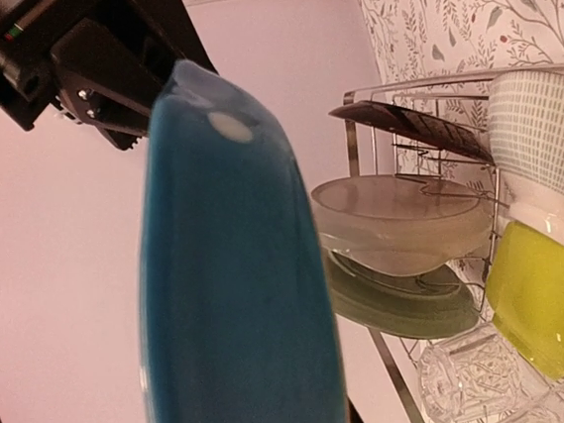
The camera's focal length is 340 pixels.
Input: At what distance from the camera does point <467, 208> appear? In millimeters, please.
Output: The camera is 238 millimeters from point <467, 208>.
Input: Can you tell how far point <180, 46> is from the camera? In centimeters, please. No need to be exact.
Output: I'd estimate 11 centimeters.
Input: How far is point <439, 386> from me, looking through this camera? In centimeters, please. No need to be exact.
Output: 21 centimeters or so.
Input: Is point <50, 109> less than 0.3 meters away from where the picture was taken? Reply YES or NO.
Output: NO
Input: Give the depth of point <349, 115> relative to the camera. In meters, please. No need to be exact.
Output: Somewhere near 0.26 meters.
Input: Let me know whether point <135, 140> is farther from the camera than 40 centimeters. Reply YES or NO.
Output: NO
